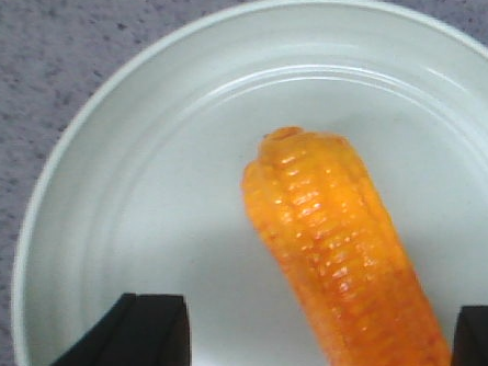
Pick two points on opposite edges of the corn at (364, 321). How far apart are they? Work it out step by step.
Actual size ≈ 3.6 cm
Edge pixels: (320, 344), (422, 293)
Size in the image = √((422 − 320)² + (344 − 293)²) = 114 px
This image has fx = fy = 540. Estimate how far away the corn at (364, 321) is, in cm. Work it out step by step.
Distance from the camera = focal length × actual size / size in the image = 540 × 3.6 / 114 = 17.1 cm
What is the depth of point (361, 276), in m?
0.162
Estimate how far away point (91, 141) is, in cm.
19.1
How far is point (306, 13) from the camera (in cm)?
20.0
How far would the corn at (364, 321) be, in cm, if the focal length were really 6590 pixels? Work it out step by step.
Distance from the camera = focal length × actual size / size in the image = 6590 × 3.6 / 114 = 208.1 cm
